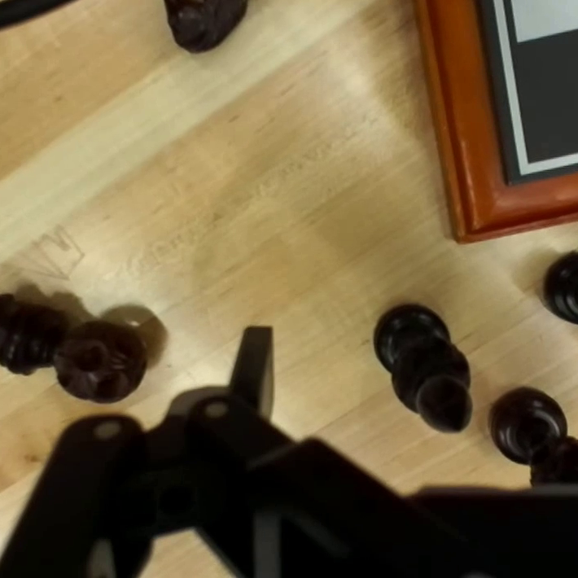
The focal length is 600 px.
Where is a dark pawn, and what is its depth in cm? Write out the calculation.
Location: (415, 351)
Edge pixels: (394, 388), (459, 351)
Apparent size = √((459 − 394)² + (388 − 351)²) = 75 px
Physical size ≈ 2.4 cm
Depth = focal length × physical size / apparent size = 600 × 2.4 / 75 = 19.2 cm
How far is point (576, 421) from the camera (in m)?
0.254
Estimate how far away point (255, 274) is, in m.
0.246
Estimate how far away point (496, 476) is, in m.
0.260
